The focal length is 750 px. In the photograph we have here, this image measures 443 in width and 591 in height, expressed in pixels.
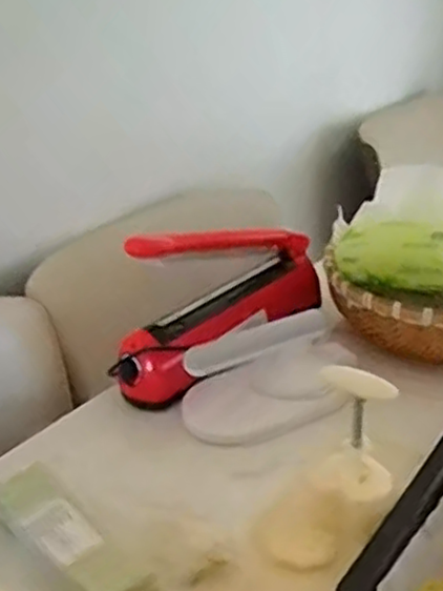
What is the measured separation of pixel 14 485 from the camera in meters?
0.691

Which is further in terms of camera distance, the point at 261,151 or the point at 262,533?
the point at 261,151

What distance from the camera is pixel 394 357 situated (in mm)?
865

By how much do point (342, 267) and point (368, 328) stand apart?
0.074 meters

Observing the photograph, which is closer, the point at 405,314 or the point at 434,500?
the point at 434,500

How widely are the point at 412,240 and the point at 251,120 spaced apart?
2.827ft

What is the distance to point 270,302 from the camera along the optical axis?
3.010ft

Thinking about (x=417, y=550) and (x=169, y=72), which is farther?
(x=169, y=72)

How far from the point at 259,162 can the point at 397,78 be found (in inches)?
15.22

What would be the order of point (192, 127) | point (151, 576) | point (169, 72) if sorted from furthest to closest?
point (192, 127)
point (169, 72)
point (151, 576)

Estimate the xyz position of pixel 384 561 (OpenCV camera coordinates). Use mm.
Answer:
(128, 207, 587)

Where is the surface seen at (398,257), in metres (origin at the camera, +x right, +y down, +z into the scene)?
(0.190, -0.041, 0.810)

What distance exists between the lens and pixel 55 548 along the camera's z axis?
0.608 meters

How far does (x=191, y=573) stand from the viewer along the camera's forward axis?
58.8 centimetres

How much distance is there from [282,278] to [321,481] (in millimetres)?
344

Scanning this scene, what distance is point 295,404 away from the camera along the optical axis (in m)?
0.795

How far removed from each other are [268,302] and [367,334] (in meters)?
0.127

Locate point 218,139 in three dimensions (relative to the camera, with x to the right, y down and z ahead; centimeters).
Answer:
(-0.6, -32.8, 157.7)

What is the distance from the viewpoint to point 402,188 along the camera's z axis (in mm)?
828

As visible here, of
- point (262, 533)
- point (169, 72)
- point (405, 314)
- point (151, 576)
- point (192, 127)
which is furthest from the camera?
point (192, 127)

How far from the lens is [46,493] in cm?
67.6

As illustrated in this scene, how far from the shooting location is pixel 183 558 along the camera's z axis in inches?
23.20

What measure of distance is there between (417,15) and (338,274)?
105.0 centimetres
